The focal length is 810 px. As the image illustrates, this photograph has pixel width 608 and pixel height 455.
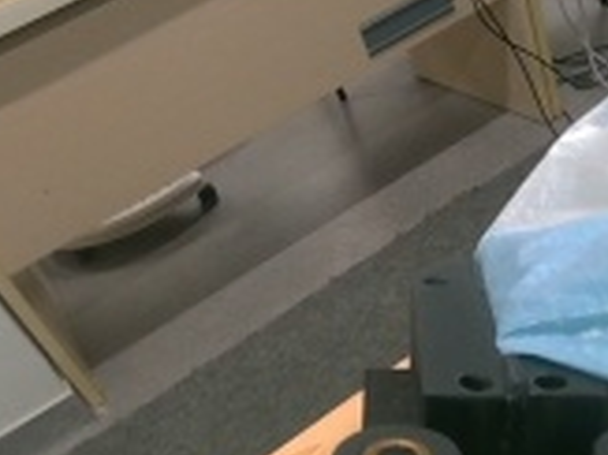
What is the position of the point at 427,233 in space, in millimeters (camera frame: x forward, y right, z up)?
(1632, 252, -12)

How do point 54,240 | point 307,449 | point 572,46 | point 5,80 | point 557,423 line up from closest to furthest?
1. point 557,423
2. point 307,449
3. point 5,80
4. point 54,240
5. point 572,46

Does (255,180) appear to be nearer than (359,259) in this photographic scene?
No

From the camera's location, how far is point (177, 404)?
1487 millimetres

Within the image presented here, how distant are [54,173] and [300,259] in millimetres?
540

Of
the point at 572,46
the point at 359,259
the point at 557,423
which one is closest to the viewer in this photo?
the point at 557,423

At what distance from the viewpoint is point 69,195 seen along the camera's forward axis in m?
1.44

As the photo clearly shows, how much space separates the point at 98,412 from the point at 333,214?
646 millimetres

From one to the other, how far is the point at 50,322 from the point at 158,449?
1.124 feet

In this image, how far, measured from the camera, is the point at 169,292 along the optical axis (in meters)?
1.81

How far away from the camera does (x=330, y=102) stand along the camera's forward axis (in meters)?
2.33

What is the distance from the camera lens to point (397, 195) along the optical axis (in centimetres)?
179.1

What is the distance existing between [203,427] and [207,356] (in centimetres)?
18.9

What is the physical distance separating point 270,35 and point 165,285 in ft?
2.10

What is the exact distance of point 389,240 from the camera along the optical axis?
1656 mm

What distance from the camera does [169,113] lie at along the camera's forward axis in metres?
1.46

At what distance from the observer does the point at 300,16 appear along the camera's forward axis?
149.1 cm

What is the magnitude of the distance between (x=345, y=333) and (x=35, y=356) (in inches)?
21.56

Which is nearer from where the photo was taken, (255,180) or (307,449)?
(307,449)

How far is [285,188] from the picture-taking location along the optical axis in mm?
2010

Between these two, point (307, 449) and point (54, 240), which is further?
point (54, 240)

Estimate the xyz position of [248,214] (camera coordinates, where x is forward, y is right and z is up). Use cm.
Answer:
(196.2, -12.7, 2.8)

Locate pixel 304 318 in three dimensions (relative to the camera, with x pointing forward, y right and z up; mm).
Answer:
(1555, 3, -176)
